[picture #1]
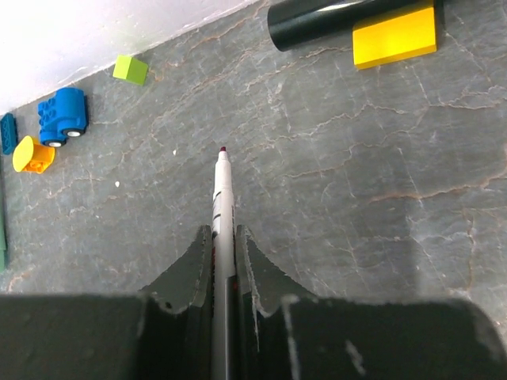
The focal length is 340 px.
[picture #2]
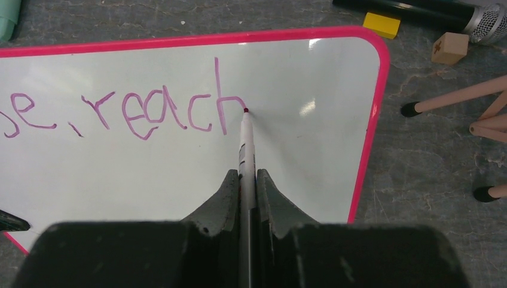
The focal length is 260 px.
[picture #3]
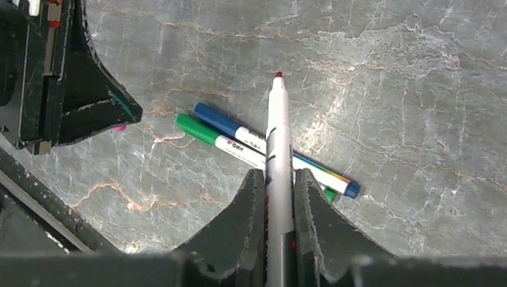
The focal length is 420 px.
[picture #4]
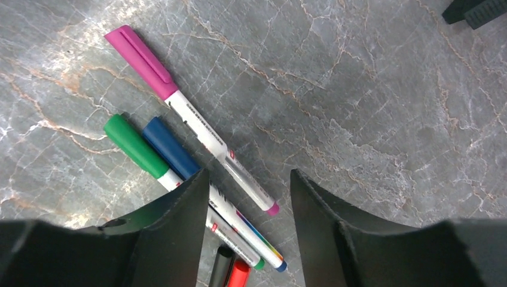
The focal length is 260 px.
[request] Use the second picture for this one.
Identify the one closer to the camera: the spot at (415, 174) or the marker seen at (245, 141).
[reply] The marker seen at (245, 141)
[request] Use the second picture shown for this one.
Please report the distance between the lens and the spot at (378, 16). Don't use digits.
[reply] Thirty-nine centimetres
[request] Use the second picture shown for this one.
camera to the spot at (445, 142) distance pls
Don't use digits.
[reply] Thirty-six centimetres
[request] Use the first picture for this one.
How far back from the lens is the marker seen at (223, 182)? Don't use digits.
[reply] Sixteen centimetres
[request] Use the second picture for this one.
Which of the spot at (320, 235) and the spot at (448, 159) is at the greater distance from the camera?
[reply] The spot at (448, 159)
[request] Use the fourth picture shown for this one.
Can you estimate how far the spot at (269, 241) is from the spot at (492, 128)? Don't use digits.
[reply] Eighteen centimetres
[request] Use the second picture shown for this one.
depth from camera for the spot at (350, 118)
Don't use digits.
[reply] Eighteen centimetres
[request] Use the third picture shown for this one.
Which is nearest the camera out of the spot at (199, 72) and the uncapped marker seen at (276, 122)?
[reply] The uncapped marker seen at (276, 122)
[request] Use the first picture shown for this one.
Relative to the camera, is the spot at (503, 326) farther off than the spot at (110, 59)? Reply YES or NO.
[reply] NO
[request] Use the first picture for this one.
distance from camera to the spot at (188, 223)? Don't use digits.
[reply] Thirty-three centimetres
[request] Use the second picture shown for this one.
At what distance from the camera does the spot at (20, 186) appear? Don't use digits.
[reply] Twenty-six centimetres
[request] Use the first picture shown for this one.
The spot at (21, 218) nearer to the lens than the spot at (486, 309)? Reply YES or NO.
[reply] NO
